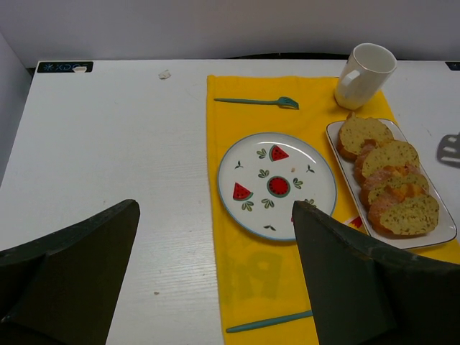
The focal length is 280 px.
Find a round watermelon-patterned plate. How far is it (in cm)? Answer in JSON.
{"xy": [269, 170], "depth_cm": 50.1}
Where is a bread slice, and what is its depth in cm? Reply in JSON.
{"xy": [356, 129], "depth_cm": 51.4}
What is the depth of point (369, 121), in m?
0.526
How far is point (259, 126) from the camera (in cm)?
55.5
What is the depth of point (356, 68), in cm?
51.3
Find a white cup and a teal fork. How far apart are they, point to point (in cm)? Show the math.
White cup: at (371, 62), depth ≈ 54.7 cm
Teal fork: at (283, 100), depth ≈ 58.6 cm
Offset across the image ≈ 17.7 cm
Depth offset = 58.6 - 54.7 = 3.9 cm
Total distance = √(offset across the image² + depth offset²) = √(17.7² + 3.9²) = 18.1 cm
